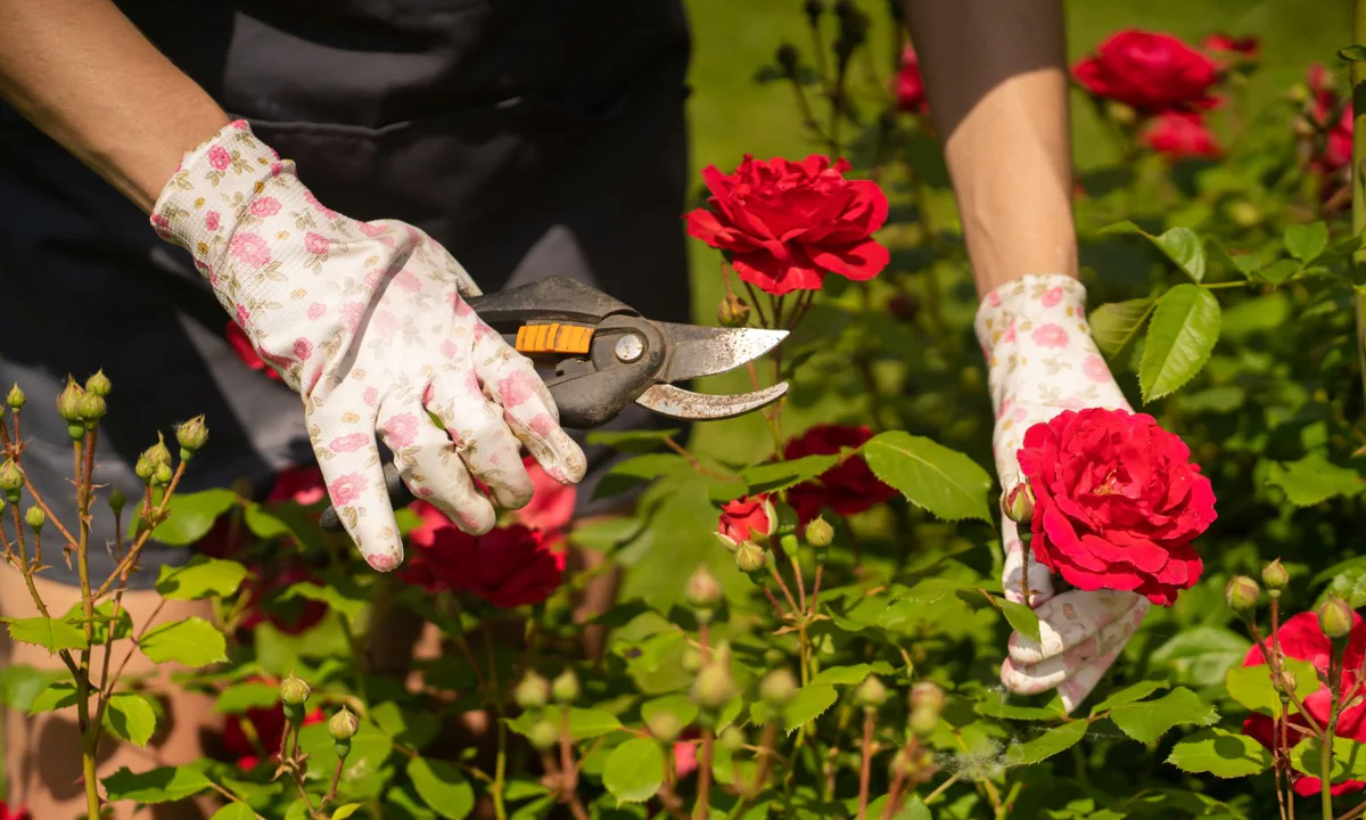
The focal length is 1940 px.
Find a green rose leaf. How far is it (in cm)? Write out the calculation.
Position in the image: (930, 476)
Edges: (867, 442), (990, 511)
Size in the image = sqrt((990 - 867)^2 + (511 - 442)^2) = 141 px
Real size ≈ 5.8 cm
Distance from the camera = focal length * real size / size in the image = 1940 * 5.8 / 141 = 79.8 cm
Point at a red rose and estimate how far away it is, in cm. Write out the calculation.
Position in the image: (792, 223)
Edges: (689, 213), (880, 227)
Size in the image = sqrt((880 - 689)^2 + (227 - 213)^2) = 192 px
Real size ≈ 7.8 cm
Distance from the camera = focal length * real size / size in the image = 1940 * 7.8 / 192 = 78.8 cm
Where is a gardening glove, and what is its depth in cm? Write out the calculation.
Position in the image: (364, 343)
Edges: (189, 155), (517, 507)
Size in the image = sqrt((517 - 189)^2 + (507 - 155)^2) = 481 px
Real size ≈ 19.4 cm
Distance from the camera = focal length * real size / size in the image = 1940 * 19.4 / 481 = 78.2 cm
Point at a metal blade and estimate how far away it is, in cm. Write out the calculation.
Position in the image: (706, 402)
Edges: (635, 402), (781, 396)
Size in the image = sqrt((781 - 635)^2 + (402 - 396)^2) = 146 px
Real size ≈ 6.0 cm
Distance from the camera = focal length * real size / size in the image = 1940 * 6.0 / 146 = 79.7 cm
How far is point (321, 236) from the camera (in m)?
0.792
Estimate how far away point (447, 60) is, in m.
0.961
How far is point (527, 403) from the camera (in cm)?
77.9
